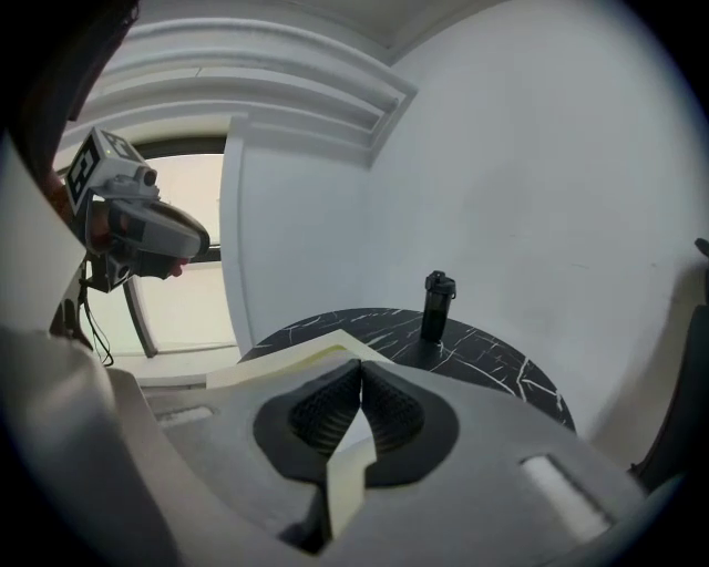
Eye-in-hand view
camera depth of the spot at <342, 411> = 8.5 centimeters
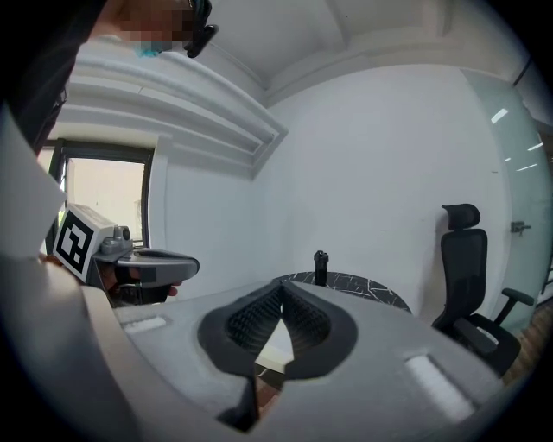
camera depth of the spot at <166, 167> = 81.3 centimeters
